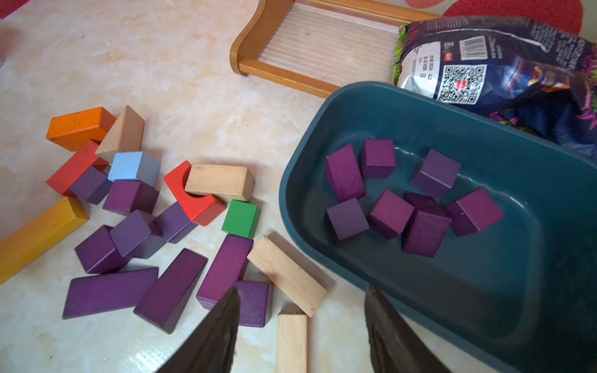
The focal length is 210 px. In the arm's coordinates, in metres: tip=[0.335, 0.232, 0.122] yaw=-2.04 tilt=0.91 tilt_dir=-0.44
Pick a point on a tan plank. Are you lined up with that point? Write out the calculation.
Tan plank: pixel (272, 262)
Going straight down, the gripper lands at: (304, 292)
Gap right in the image ~ -0.030 m
Gap up in the image ~ 0.023 m
Image right, in the arm's axes = (cos(yaw), sin(yaw)) = (cos(-2.04), sin(-2.04)) = (-0.452, -0.892)
Image up, in the arm's axes = (-sin(yaw), cos(yaw)) = (0.892, -0.452)
Move = gap right * image right + gap up * image up = -0.030 * (-0.452, -0.892) + 0.023 * (0.892, -0.452) = (0.034, 0.016) m
Goal = tip + move = (0.335, 0.232) + (0.034, 0.016) = (0.369, 0.248) m
Distance to move = sqrt(0.034**2 + 0.016**2) = 0.038 m
Lined up (within 0.02 m)? 0.038 >= 0.02, so no
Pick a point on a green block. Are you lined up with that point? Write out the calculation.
Green block: pixel (241, 219)
Going straight down, the gripper lands at: (304, 292)
Gap right in the image ~ -0.063 m
Gap up in the image ~ 0.060 m
Image right, in the arm's axes = (cos(yaw), sin(yaw)) = (cos(-2.04), sin(-2.04)) = (-0.452, -0.892)
Image up, in the arm's axes = (-sin(yaw), cos(yaw)) = (0.892, -0.452)
Move = gap right * image right + gap up * image up = -0.063 * (-0.452, -0.892) + 0.060 * (0.892, -0.452) = (0.082, 0.029) m
Goal = tip + move = (0.335, 0.232) + (0.082, 0.029) = (0.417, 0.261) m
Distance to move = sqrt(0.082**2 + 0.029**2) = 0.087 m
Lined up (within 0.02 m)? 0.087 >= 0.02, so no
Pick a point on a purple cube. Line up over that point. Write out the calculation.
Purple cube: pixel (473, 211)
Going straight down, the gripper lands at: (304, 292)
Gap right in the image ~ 0.150 m
Gap up in the image ~ 0.062 m
Image right, in the arm's axes = (cos(yaw), sin(yaw)) = (cos(-2.04), sin(-2.04)) = (-0.452, -0.892)
Image up, in the arm's axes = (-sin(yaw), cos(yaw)) = (0.892, -0.452)
Move = gap right * image right + gap up * image up = 0.150 * (-0.452, -0.892) + 0.062 * (0.892, -0.452) = (-0.012, -0.162) m
Goal = tip + move = (0.335, 0.232) + (-0.012, -0.162) = (0.323, 0.070) m
Distance to move = sqrt((-0.012)**2 + (-0.162)**2) = 0.162 m
Lined up to begin with (within 0.02 m)? 0.162 >= 0.02, so no
